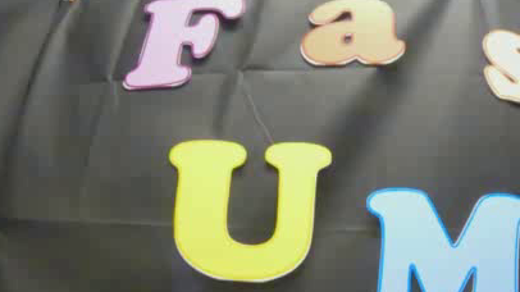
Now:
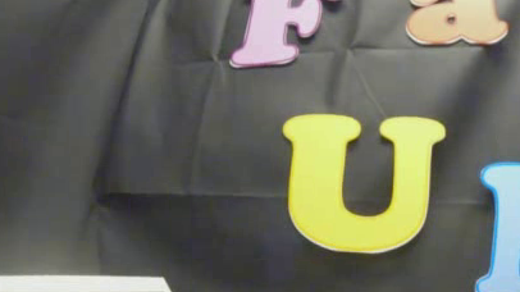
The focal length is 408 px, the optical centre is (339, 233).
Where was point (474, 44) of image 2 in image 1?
[368, 64]
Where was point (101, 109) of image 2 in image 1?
[1, 131]
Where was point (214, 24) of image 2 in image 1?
[112, 43]
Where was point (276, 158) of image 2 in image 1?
[163, 185]
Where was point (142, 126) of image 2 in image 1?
[39, 149]
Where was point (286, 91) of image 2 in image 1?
[176, 115]
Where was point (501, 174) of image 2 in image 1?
[388, 200]
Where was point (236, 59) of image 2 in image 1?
[129, 81]
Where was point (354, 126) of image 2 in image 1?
[239, 152]
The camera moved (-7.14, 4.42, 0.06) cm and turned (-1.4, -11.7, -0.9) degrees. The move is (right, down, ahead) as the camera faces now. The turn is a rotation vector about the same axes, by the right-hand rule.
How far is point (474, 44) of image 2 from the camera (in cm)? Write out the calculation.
In image 1: (368, 64)
Lens distortion: too large to triangulate
Depth by eye ≈ 85.7 cm
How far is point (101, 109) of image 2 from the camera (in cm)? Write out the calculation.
In image 1: (1, 131)
Lens distortion: too large to triangulate
Depth by eye ≈ 96.0 cm
